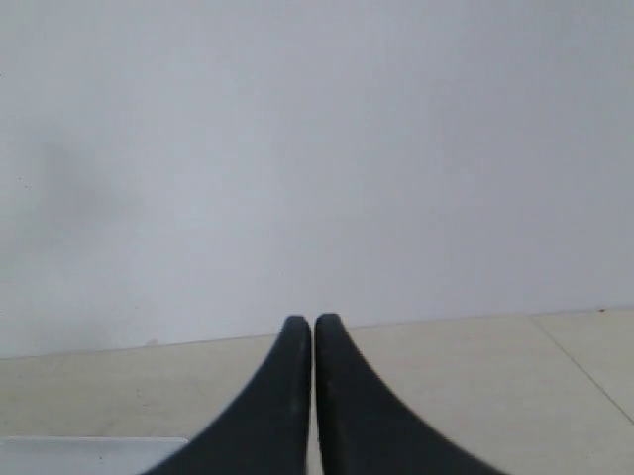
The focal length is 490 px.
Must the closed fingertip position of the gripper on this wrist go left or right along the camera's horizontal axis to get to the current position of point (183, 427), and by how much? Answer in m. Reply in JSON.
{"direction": "left", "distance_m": 0.154}

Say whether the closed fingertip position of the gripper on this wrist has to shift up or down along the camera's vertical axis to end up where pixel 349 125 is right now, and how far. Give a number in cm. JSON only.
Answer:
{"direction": "up", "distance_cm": 15.3}

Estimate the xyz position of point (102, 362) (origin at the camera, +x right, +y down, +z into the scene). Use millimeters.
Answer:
(-313, 216, 726)

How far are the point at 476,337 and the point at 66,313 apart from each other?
60.4 centimetres

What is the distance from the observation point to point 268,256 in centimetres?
71.3

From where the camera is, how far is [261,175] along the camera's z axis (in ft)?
2.190

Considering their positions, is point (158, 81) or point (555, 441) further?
point (158, 81)

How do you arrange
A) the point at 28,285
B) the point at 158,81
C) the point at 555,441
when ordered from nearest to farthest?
the point at 555,441
the point at 158,81
the point at 28,285

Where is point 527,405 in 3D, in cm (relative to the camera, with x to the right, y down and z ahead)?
(24.9, 22.2, 57.7)

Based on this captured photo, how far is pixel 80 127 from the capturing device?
2.073 ft

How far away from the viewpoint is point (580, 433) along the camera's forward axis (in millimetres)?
528

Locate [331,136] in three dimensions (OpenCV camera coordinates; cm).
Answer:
(2.2, -10.8, 65.2)

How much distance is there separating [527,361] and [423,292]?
6.59 inches

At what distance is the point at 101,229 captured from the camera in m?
0.683

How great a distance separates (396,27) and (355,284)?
363 millimetres

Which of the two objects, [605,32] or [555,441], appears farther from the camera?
[605,32]

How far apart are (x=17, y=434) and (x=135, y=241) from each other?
0.268 metres

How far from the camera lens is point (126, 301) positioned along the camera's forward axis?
28.55 inches

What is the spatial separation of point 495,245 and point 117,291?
56.0cm

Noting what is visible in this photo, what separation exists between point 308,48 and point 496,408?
0.487 m

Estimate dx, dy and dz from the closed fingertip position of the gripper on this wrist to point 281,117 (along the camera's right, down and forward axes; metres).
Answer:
(-0.043, -0.162, 0.520)

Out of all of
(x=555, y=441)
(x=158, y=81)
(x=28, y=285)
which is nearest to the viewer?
(x=555, y=441)

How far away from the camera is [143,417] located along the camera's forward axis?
0.603m

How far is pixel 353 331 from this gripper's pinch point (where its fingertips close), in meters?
0.657

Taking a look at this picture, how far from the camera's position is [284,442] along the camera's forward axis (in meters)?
0.066

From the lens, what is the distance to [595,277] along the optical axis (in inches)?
29.61

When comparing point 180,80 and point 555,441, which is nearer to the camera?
point 555,441
